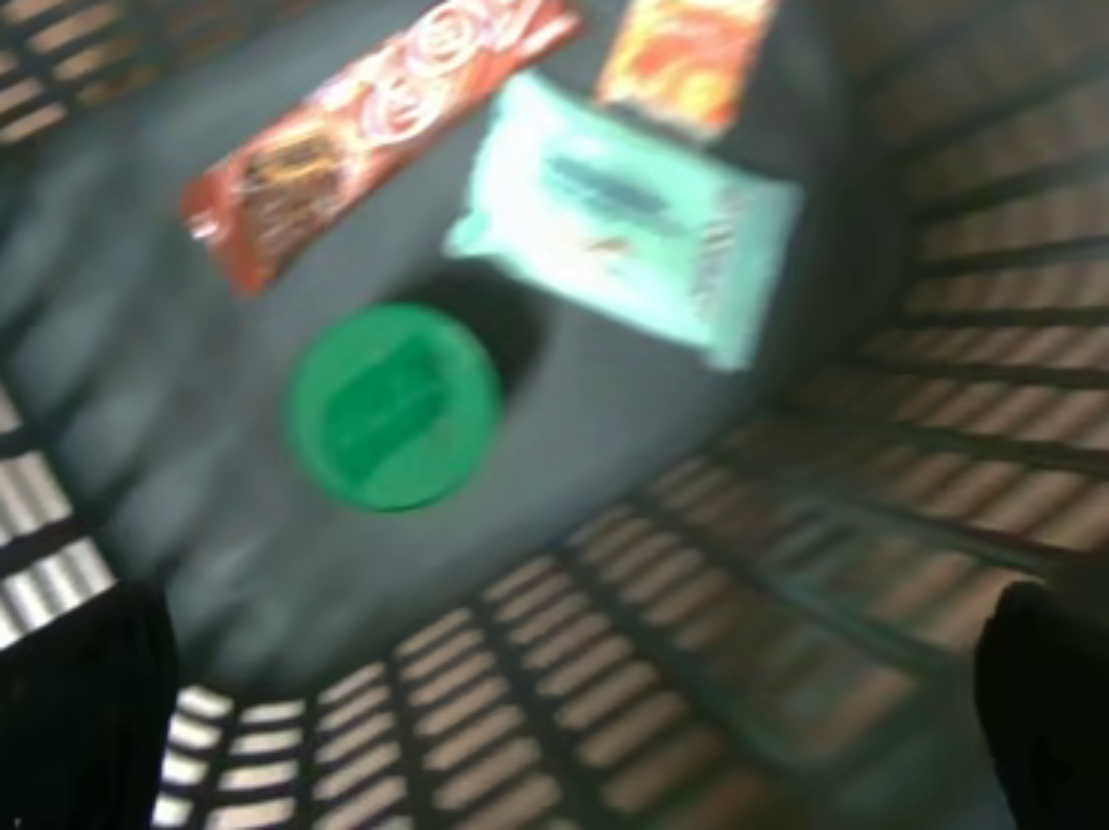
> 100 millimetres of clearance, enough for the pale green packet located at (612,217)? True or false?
true
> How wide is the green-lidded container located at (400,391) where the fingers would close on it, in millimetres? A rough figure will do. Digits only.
65
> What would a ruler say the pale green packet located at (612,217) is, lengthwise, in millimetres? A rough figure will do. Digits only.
132
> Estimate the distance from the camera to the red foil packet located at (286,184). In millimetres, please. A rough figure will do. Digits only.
371
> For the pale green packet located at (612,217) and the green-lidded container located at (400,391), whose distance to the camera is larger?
pale green packet
